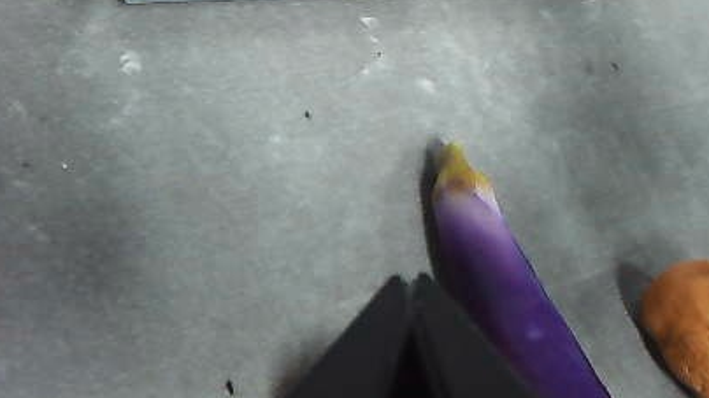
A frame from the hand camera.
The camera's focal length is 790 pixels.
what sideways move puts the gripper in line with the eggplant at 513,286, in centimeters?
right by 4.2 centimeters
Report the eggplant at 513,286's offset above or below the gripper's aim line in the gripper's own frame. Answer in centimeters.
down by 11.8 centimeters
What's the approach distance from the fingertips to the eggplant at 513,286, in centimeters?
roughly 18.2 centimeters
